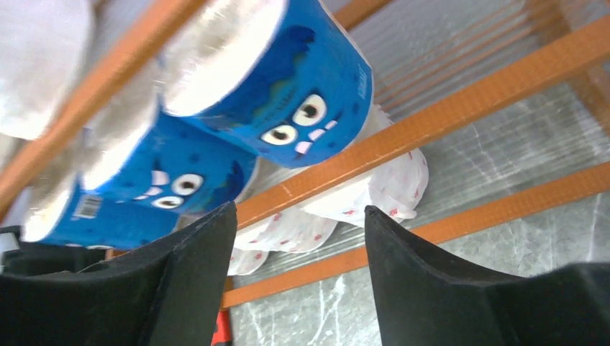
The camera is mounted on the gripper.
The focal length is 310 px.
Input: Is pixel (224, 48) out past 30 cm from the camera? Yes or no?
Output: No.
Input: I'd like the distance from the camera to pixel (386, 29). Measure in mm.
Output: 422 mm.
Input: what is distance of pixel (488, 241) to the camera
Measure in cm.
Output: 29.5 cm.
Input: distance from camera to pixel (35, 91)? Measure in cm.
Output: 17.3 cm.
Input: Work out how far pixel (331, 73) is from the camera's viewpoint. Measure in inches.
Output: 7.1 in.
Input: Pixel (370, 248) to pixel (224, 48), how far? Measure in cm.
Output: 12.3 cm.
